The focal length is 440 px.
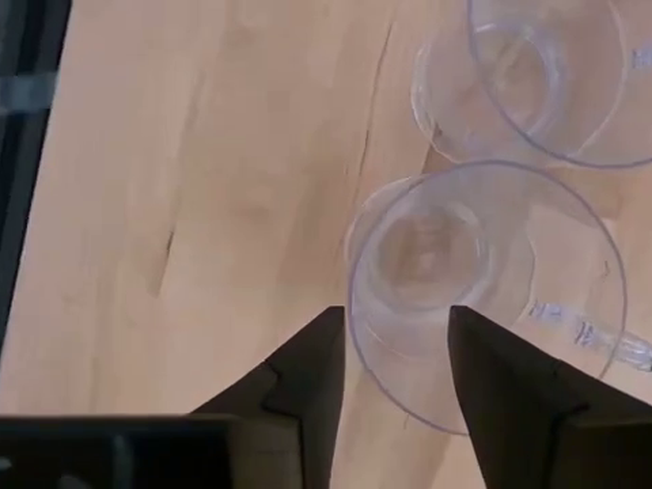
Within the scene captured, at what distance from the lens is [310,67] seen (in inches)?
7.61

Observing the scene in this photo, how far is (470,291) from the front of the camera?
0.595 ft

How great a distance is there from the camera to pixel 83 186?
201 millimetres

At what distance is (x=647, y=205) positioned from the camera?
186mm

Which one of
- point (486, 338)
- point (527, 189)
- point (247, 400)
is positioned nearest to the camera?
point (247, 400)

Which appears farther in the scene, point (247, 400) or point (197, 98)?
point (197, 98)

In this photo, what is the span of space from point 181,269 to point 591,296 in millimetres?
186

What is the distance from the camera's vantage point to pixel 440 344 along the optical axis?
185 mm

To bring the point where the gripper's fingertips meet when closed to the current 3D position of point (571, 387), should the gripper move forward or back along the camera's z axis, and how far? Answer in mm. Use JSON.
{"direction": "back", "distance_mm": 44}

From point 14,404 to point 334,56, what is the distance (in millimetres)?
218

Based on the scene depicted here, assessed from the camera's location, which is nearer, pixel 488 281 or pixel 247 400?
pixel 247 400

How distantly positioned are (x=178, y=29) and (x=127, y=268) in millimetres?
107

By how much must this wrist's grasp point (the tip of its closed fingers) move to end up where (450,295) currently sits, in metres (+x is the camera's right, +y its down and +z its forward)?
(0.033, 0.002, 0.074)

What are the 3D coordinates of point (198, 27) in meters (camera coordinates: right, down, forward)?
(-0.053, -0.091, 0.190)

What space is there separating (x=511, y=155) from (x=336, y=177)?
78 mm

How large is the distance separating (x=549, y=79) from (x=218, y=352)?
20.1 centimetres

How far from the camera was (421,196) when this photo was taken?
6.98 inches

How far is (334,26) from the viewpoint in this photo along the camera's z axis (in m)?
0.190

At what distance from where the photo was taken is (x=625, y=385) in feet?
0.645

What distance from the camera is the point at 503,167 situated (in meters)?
0.181

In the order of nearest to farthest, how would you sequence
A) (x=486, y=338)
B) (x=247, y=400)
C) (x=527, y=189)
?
(x=247, y=400)
(x=486, y=338)
(x=527, y=189)

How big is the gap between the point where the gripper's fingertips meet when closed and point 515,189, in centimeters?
10.2

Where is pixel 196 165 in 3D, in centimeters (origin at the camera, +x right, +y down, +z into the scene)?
(-5.7, -3.5, 20.1)

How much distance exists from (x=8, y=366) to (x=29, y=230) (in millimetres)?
66

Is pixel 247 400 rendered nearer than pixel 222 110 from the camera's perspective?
Yes

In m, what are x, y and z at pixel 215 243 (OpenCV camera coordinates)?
(-0.050, 0.000, 0.207)

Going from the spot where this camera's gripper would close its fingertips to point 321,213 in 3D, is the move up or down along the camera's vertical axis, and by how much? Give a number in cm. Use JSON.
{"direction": "up", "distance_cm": 3.3}
